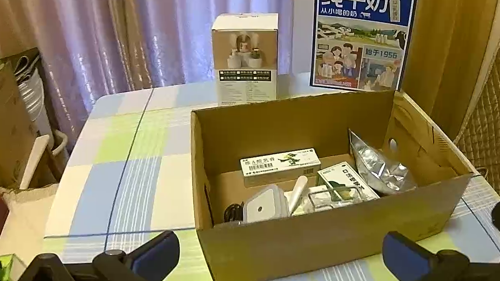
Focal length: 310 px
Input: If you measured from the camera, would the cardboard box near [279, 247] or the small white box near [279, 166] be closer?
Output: cardboard box
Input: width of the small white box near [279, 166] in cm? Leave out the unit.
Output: 4.2
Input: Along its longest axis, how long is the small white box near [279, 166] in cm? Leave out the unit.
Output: 11.8
